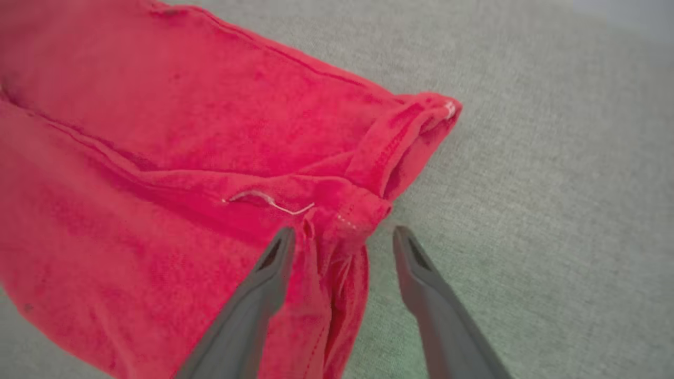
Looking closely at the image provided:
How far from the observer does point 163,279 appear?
5.28 inches

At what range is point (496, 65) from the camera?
162 mm

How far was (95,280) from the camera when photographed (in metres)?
0.137

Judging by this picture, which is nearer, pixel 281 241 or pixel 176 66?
pixel 281 241

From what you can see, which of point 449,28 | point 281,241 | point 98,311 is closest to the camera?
point 281,241

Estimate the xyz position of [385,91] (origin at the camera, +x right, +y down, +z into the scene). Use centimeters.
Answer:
(2.8, -6.9, 15.2)

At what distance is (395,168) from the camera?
12.6cm

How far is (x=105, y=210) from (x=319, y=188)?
127 millimetres

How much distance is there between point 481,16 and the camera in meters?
0.175

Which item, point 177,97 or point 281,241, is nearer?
point 281,241

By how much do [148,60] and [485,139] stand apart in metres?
0.222

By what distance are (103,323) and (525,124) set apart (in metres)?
0.256

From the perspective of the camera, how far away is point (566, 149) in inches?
5.64

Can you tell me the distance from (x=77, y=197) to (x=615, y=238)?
0.300 meters

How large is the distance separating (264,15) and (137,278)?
192 mm

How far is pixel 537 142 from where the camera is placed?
0.145m

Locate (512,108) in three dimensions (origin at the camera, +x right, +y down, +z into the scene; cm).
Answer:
(10.3, -6.0, 15.2)

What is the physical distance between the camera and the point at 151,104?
162 mm

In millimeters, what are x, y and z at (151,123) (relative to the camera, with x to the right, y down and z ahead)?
(-116, -53, 159)

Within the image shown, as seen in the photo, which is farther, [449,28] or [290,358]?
[449,28]

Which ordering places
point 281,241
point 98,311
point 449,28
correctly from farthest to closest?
point 449,28 → point 98,311 → point 281,241

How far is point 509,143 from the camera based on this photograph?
0.145 metres

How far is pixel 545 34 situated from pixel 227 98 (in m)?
0.216
